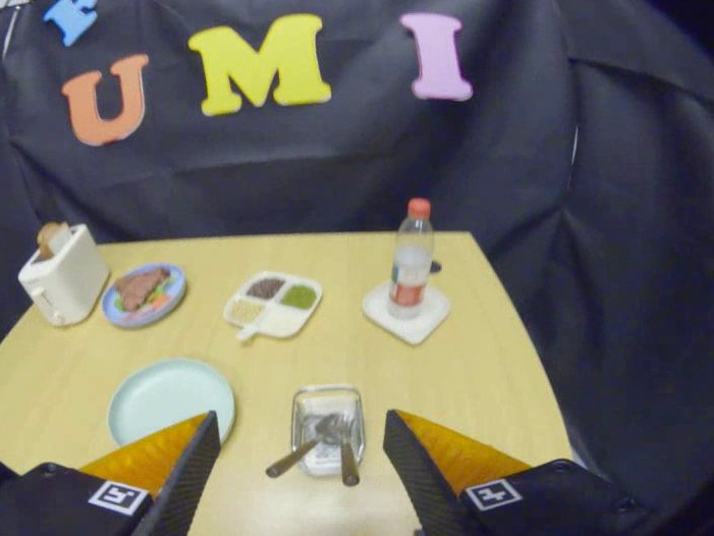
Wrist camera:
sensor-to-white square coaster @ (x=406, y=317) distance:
55cm.
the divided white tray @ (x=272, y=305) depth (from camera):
58cm.
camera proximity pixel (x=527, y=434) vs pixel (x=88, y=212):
Pixel (x=527, y=434).
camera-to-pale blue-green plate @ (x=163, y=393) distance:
40cm.
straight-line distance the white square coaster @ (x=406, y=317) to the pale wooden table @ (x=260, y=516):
41cm.
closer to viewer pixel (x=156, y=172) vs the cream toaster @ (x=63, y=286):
The cream toaster @ (x=63, y=286).
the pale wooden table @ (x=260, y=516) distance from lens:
26cm.
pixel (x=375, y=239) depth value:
82cm.
